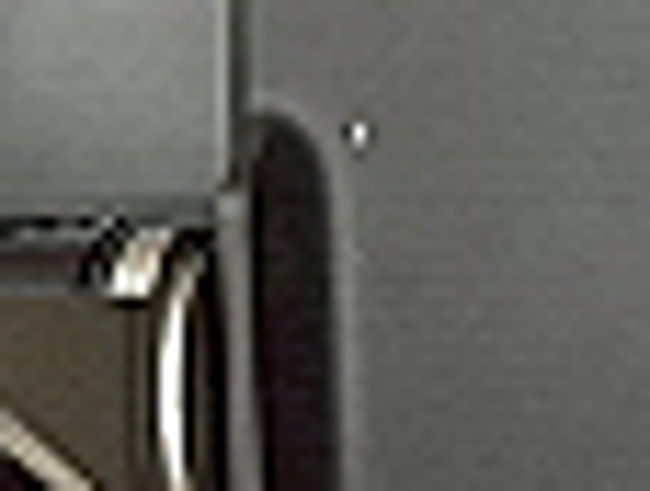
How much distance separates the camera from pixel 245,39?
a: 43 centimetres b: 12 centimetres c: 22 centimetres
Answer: a
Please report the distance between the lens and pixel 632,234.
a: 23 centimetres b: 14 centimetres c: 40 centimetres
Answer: c
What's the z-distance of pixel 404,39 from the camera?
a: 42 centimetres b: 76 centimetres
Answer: a
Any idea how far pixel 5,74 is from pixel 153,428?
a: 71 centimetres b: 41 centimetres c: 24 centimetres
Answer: c
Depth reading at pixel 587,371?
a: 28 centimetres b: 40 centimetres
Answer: b
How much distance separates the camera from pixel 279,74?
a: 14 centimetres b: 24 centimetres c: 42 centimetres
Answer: c
